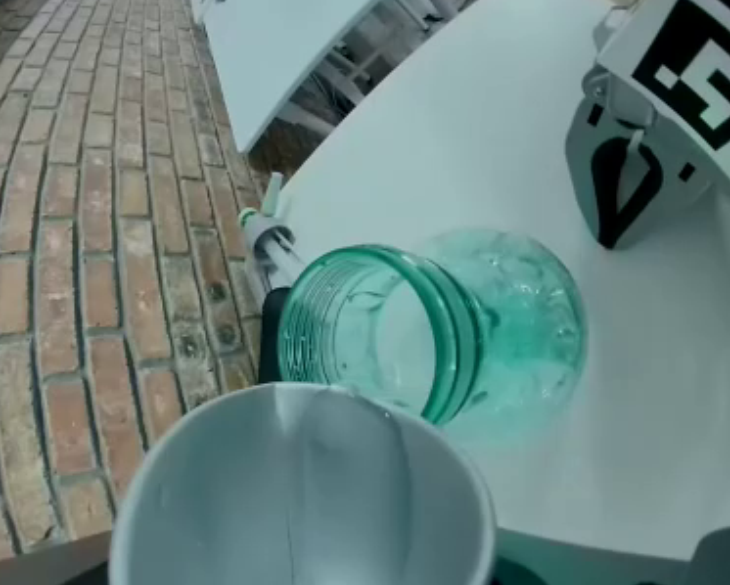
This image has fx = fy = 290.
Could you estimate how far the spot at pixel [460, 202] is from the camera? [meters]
0.321 m

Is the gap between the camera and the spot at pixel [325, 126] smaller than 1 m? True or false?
true

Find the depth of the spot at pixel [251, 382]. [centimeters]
38.6 cm

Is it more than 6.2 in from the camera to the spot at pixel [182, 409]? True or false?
true

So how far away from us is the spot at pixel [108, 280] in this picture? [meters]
0.312 m

